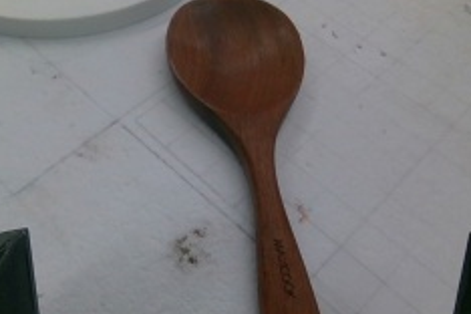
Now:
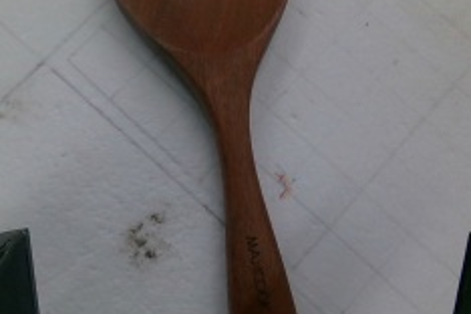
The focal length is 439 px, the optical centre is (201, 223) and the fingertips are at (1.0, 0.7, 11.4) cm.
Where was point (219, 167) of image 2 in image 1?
[250, 196]
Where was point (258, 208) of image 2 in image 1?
[282, 220]
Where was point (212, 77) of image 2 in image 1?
[246, 128]
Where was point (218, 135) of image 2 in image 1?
[250, 169]
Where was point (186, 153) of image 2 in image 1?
[223, 188]
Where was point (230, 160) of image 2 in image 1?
[259, 184]
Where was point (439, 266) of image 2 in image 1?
[437, 281]
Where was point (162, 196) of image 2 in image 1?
[203, 216]
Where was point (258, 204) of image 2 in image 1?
[282, 217]
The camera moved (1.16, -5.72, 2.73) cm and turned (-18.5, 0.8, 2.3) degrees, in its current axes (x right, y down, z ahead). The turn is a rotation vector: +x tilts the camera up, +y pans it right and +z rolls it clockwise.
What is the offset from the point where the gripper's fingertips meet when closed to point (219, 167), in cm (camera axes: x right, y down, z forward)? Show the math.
In image 1: (250, 196)
Lens distortion: small
Without the rotation = (250, 196) rotated by (18.5, -0.8, -2.3) degrees = (243, 44)
Shift in y = 44 - 167 = -123 px
Pixels from centre = 44 - 223 = -179 px
Depth = (focal length × move down - pixels from centre × move ahead) / shift = (439 × (-5.72) - (-179) × 2.73) / (-123) = (-2511.08 - (-488.67)) / (-123) = -2022.41 / (-123) = 16.4 cm
Right of the camera = (x - centre x) × depth / focal length = (219 - 201) × 16.4 / 439 = 0.7 cm
Down from the camera = (y - centre y) × depth / focal length = (167 - 223) × 16.4 / 439 = -2.1 cm
From the fingertips = (right, down, depth) - fingertips = (0.7, -2.1, 16.4) - (1.0, 0.7, 11.4) = (-0.3, -2.8, 5.0) cm
Would closing now pinch that exact spot? no
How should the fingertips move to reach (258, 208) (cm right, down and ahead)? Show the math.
In image 1: (282, 220)
Lens distortion: small
Without the rotation = (282, 220) rotated by (18.5, -0.8, -2.3) degrees = (277, 70)
Shift in y = 70 - 208 = -138 px
Pixels from centre = 70 - 223 = -153 px
Depth = (focal length × move down - pixels from centre × move ahead) / shift = (439 × (-5.72) - (-153) × 2.73) / (-138) = (-2511.08 - (-417.69)) / (-138) = -2093.39 / (-138) = 15.2 cm
Right of the camera = (x - centre x) × depth / focal length = (258 - 201) × 15.2 / 439 = 2.0 cm
Down from the camera = (y - centre y) × depth / focal length = (208 - 223) × 15.2 / 439 = -0.5 cm
From the fingertips = (right, down, depth) - fingertips = (2.0, -0.5, 15.2) - (1.0, 0.7, 11.4) = (1.0, -1.2, 3.8) cm
Would closing now pinch that exact spot? no
